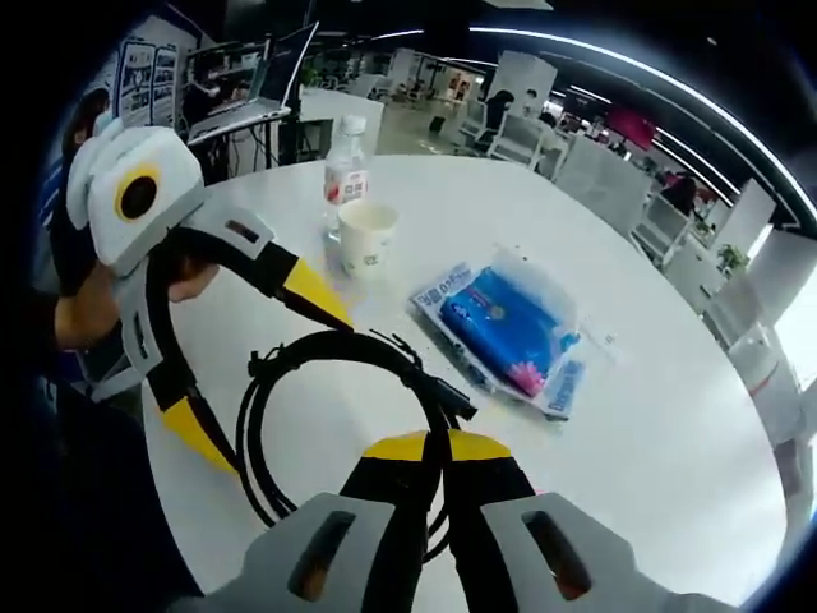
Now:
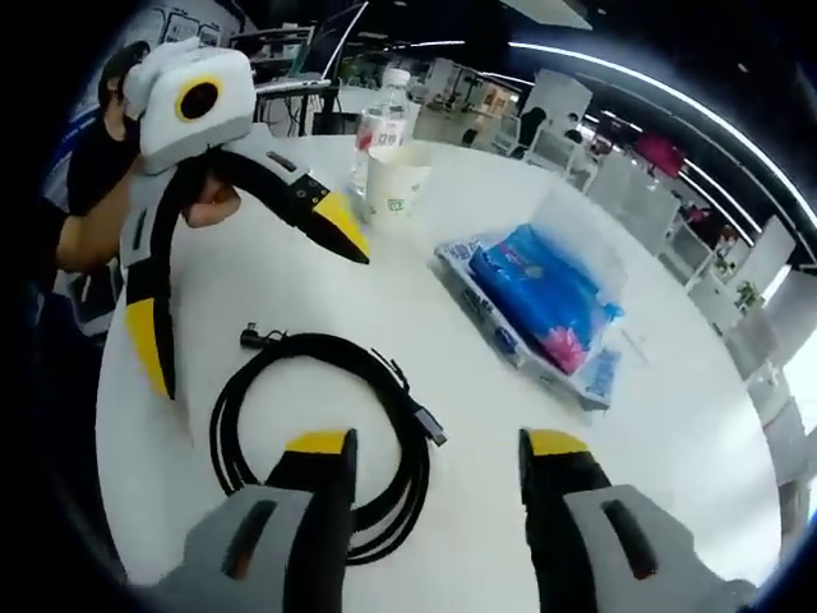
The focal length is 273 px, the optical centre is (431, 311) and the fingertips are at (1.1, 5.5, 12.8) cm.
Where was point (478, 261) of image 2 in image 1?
[447, 309]
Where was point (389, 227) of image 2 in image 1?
[367, 277]
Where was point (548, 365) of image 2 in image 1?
[514, 392]
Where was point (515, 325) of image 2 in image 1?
[484, 361]
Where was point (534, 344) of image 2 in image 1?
[501, 376]
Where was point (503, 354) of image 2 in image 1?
[477, 383]
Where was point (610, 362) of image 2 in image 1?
[574, 374]
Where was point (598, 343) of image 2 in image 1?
[556, 368]
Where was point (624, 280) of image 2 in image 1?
[578, 309]
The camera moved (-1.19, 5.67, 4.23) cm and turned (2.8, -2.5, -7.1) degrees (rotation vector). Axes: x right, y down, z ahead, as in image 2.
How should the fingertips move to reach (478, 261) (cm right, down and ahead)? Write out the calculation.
Match in image 1: (447, 309)
Lens distortion: small
Without the rotation = (447, 309) rotated by (-2.8, 2.5, 7.1) degrees = (458, 325)
Disparity in y = 325 - 261 = 64 px
Pixels from centre = 325 - 311 = 14 px
Depth = (focal length * move down - pixels from centre * move ahead) / disparity = (273 * 5.67 - 14 * 4.23) / 64 = (1547.91 - 59.22) / 64 = 1488.69 / 64 = 23.3 cm
Right of the camera = (x - centre x) * depth / focal length = (478 - 431) * 23.3 / 273 = 4.0 cm
Down from the camera = (y - centre y) * depth / focal length = (261 - 311) * 23.3 / 273 = -4.3 cm
Offset = (right, down, depth) - fingertips = (4.0, -4.3, 23.3) - (1.1, 5.5, 12.8) = (2.9, -9.8, 10.5) cm
Between the fingers? no
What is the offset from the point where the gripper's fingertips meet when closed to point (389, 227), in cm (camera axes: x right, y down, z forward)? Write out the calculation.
Match in image 1: (367, 277)
Lens distortion: small
Without the rotation = (367, 277) rotated by (-2.8, 2.5, 7.1) degrees = (384, 284)
Disparity in y = 284 - 227 = 57 px
Pixels from centre = 284 - 311 = -27 px
Depth = (focal length * move down - pixels from centre * move ahead) / disparity = (273 * 5.67 - (-27) * 4.23) / 57 = (1547.91 - (-114.21)) / 57 = 1662.12 / 57 = 29.2 cm
Right of the camera ≈ -4.6 cm
Down from the camera ≈ -9.3 cm
Offset = (right, down, depth) - fingertips = (-4.6, -9.3, 29.2) - (1.1, 5.5, 12.8) = (-5.7, -14.8, 16.4) cm
Between the fingers? no
